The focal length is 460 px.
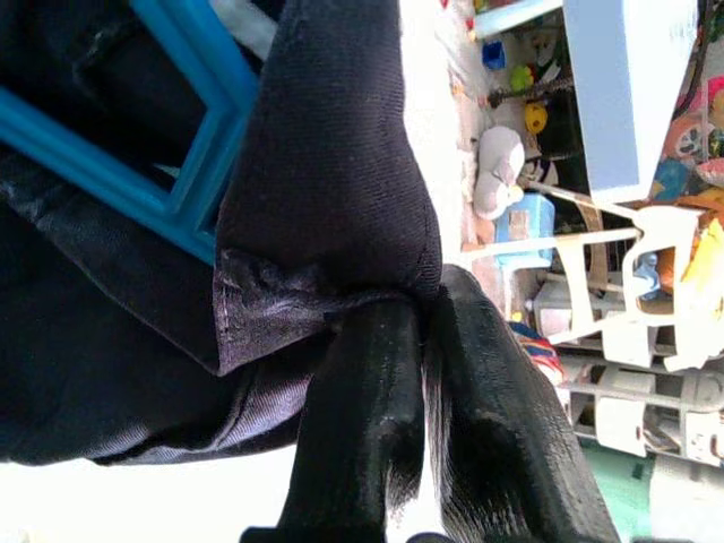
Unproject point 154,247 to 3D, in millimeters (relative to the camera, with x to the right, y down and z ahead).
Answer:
(-48, -4, 104)

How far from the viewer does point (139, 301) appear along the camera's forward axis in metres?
0.11

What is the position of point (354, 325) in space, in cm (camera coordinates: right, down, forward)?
(-0.1, 1.0, 7.4)

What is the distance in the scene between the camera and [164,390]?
0.12 m

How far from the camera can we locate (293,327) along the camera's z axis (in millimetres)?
88

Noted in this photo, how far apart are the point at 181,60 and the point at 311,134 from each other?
1.26 inches

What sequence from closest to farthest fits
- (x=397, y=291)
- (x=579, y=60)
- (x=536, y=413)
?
1. (x=536, y=413)
2. (x=397, y=291)
3. (x=579, y=60)

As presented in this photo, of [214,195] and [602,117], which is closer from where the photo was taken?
[214,195]

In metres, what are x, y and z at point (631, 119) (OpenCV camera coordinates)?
(0.228, -0.123, 0.384)

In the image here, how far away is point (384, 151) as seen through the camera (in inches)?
2.74

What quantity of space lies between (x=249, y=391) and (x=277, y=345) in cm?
2.4

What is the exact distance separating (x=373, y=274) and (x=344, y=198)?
0.050ft

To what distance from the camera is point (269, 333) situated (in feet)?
0.29

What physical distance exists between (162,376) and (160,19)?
0.269 ft

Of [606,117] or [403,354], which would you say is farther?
[606,117]

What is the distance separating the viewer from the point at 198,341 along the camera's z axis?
0.10 m

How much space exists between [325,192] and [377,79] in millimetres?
18

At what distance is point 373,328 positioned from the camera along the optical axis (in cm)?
7.2

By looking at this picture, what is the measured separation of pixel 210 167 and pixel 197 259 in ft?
0.08

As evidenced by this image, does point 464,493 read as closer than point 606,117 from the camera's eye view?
Yes

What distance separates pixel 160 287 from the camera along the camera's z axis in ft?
0.34

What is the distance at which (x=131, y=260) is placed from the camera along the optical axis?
0.10m

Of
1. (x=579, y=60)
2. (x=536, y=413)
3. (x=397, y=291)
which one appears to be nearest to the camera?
(x=536, y=413)
